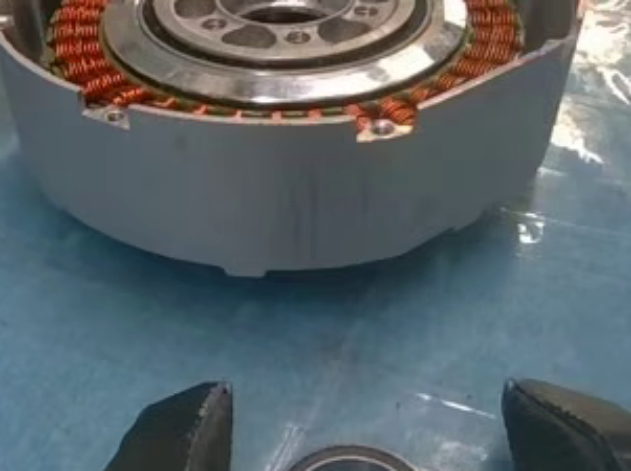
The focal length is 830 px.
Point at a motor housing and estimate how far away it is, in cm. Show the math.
Location: (288, 97)
Endpoints: (12, 101), (575, 40)
Span in the image = sqrt((575 - 12)^2 + (101 - 40)^2) = 566 px
True span ≈ 8.1 cm
Depth = focal length * true span / span in the image = 830 * 8.1 / 566 = 11.9 cm
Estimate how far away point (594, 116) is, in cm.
16.6
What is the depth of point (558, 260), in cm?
13.6
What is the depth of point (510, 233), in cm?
14.0
